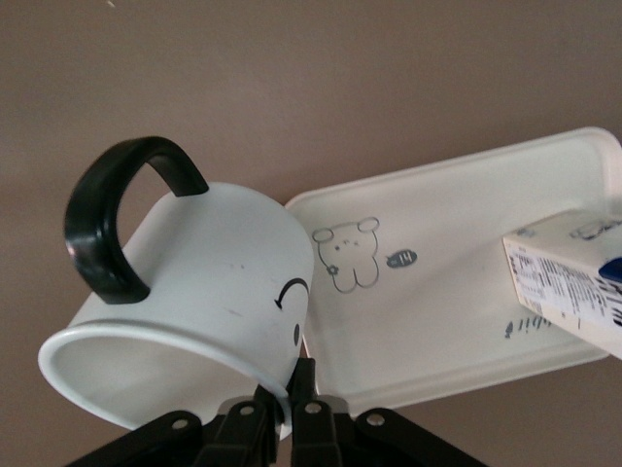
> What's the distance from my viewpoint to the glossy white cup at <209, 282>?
~12.3 cm.
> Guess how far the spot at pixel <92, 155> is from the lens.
~31.1 cm.
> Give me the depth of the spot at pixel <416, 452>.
~9.4 cm.
